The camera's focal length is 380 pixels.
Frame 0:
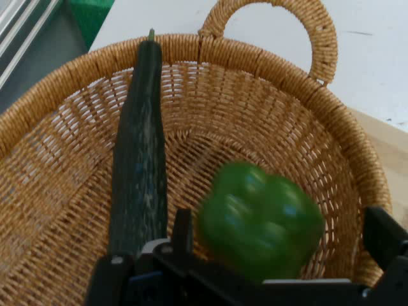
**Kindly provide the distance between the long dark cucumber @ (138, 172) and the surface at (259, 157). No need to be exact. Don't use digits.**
thirteen centimetres

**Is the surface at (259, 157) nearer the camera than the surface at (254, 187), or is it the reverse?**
the surface at (254, 187)

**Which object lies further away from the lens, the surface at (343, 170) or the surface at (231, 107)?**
the surface at (231, 107)

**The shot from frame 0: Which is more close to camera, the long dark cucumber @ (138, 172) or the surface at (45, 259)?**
the long dark cucumber @ (138, 172)

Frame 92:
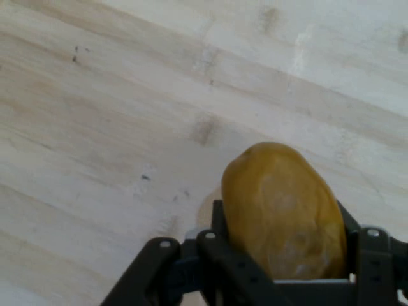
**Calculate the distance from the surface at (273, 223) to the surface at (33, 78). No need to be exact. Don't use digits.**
twenty centimetres

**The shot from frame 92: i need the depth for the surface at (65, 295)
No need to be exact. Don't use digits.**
twenty-two centimetres

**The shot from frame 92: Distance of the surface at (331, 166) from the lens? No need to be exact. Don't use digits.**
twenty-five centimetres

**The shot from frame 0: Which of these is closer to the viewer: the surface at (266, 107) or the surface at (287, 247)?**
the surface at (287, 247)

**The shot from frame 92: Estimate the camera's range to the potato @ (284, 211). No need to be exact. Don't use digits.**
fourteen centimetres

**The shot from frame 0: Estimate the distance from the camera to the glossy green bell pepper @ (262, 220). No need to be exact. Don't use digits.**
twenty-three centimetres

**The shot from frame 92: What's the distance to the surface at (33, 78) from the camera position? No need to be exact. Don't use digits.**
twenty-six centimetres

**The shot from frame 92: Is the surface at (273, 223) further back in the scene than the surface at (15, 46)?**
no

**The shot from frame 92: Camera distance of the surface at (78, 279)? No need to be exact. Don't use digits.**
twenty-three centimetres

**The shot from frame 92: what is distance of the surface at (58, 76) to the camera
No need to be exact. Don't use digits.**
twenty-six centimetres

